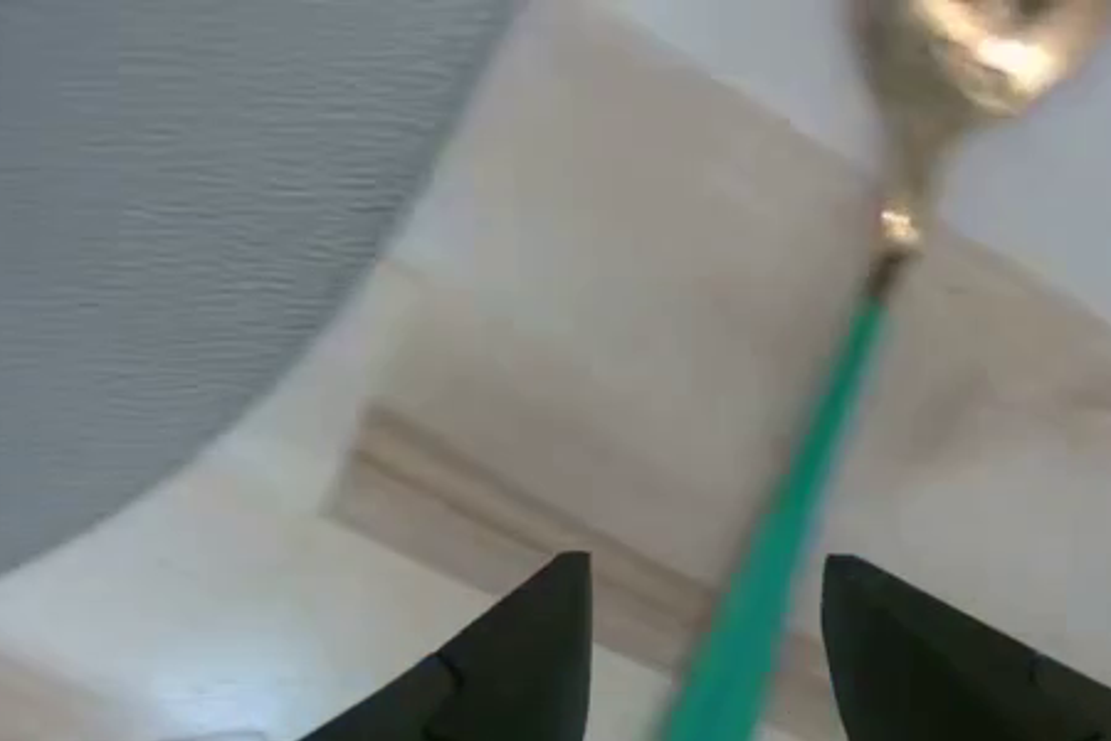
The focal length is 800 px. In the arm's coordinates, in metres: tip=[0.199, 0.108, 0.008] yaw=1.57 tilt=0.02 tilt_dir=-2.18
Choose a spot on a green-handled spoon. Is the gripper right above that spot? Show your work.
Green-handled spoon: at (793, 517)
Spot straight below the gripper: (703, 523)
Gap right in the image ≈ 0.014 m
Gap up in the image ≈ 0.001 m
Image right, in the arm's axes = (cos(yaw), sin(yaw)) = (cos(1.57), sin(1.57)) = (0.001, 1.000)
Image up, in the arm's axes = (-sin(yaw), cos(yaw)) = (-1.000, 0.001)
Move = gap right × image right + gap up × image up = 0.014 × (0.001, 1.000) + 0.001 × (-1.000, 0.001) = (-0.001, 0.014) m
Goal = tip + move = (0.199, 0.108) + (-0.001, 0.014) = (0.198, 0.122) m
Length of the move = √((-0.001)² + 0.014²) = 0.014 m
Lined up (within 0.02 m)? 0.014 < 0.02, so yes
